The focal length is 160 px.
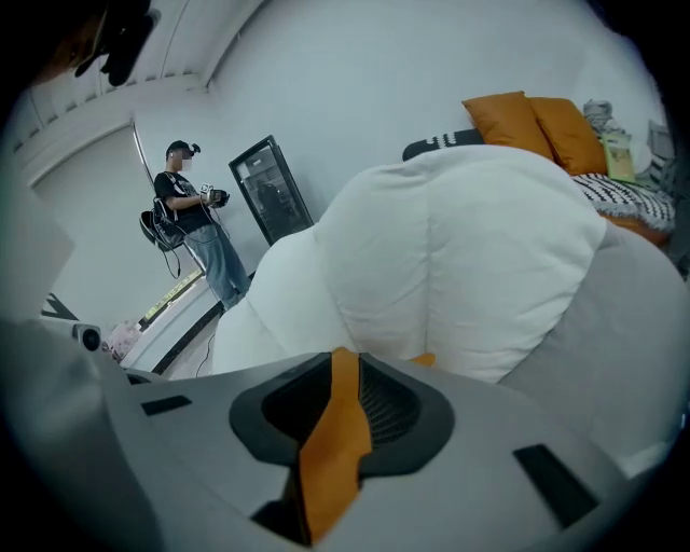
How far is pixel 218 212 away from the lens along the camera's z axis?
58.26 inches

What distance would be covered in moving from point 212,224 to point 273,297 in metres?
1.169

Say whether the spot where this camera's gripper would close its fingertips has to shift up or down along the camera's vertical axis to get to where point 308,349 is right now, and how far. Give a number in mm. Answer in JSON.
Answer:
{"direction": "down", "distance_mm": 109}

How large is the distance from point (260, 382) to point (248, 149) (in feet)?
4.425

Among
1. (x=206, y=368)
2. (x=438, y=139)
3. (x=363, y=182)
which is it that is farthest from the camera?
(x=206, y=368)

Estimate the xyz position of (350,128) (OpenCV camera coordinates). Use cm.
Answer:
(3.5, -110.4, 100.9)

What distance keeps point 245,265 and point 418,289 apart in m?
2.051

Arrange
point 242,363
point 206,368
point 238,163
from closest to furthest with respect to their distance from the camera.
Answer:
point 242,363 → point 238,163 → point 206,368

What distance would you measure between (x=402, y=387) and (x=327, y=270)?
261 mm

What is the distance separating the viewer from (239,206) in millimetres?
1664

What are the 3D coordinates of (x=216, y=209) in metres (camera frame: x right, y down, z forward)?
(-1.447, -0.702, 1.462)

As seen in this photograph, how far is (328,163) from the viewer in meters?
1.277

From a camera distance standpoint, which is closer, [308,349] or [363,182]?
[363,182]

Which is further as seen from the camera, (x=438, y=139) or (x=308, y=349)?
(x=438, y=139)

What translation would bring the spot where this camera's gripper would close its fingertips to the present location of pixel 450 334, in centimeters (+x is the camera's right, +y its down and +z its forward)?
(14.8, 3.1, 8.5)

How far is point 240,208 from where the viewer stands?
1679 millimetres

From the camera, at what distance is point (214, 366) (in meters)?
0.295

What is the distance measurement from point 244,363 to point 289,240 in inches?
11.64

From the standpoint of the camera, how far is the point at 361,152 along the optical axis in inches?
43.43

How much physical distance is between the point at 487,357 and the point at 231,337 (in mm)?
483

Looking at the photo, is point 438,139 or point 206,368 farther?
point 206,368

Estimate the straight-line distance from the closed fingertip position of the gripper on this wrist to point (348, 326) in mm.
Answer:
210

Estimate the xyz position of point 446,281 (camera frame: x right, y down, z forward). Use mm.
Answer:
(130, 12, 191)

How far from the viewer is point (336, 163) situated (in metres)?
1.246

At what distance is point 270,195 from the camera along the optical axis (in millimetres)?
1045

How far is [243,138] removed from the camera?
4.509 feet

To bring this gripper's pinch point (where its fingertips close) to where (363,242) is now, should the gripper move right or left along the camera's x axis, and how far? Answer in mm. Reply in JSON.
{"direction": "right", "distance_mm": 34}
